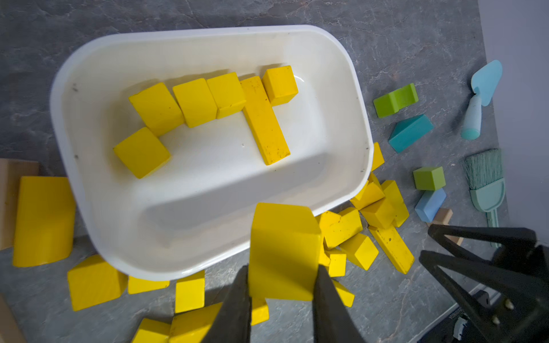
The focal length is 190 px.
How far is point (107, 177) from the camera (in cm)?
14.9
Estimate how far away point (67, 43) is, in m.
0.171
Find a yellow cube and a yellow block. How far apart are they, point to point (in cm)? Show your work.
Yellow cube: pixel (155, 105), depth: about 16.6 cm
Yellow block: pixel (141, 153), depth: about 16.1 cm
Difference in the image plane: about 4.0 cm
Depth difference = 16.6 - 16.1 = 0.5 cm
Straight-line distance = sqrt(difference in the image plane^2 + depth difference^2) = sqrt(4.0^2 + 0.5^2) = 4.0 cm
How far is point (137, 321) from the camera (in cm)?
18.1
